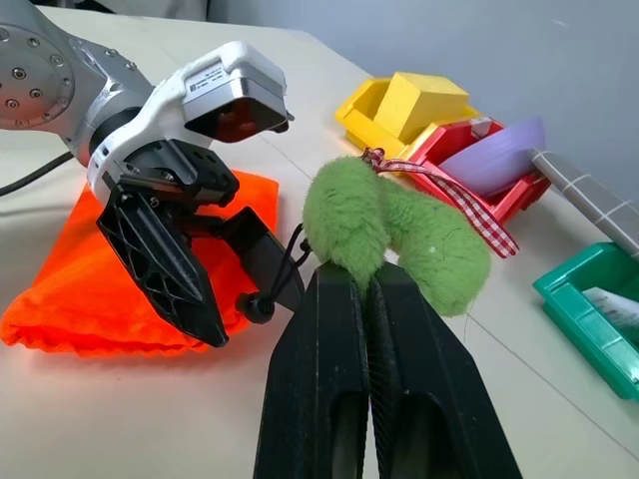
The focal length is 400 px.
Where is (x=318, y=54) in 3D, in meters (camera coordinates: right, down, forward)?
(0.010, -0.368, 0.778)

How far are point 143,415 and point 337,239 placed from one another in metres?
0.17

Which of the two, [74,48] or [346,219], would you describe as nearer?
[346,219]

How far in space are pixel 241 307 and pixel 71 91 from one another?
0.14m

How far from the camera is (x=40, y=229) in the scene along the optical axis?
27.1cm

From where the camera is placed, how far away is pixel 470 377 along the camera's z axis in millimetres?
63

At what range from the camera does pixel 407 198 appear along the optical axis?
0.12 metres

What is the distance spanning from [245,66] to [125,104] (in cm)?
7.9

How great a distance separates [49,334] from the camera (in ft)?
0.65

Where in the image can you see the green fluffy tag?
(394, 231)

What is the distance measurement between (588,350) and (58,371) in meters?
0.39

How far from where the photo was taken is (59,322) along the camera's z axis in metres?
0.20

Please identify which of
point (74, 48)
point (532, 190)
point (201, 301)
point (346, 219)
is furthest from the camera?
point (532, 190)

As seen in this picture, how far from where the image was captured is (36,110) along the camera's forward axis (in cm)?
19.4

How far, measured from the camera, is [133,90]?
0.708ft

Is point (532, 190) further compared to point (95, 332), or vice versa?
point (532, 190)

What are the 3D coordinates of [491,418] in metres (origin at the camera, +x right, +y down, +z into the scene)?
(0.026, 0.027, 0.058)

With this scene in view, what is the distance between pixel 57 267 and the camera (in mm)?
237
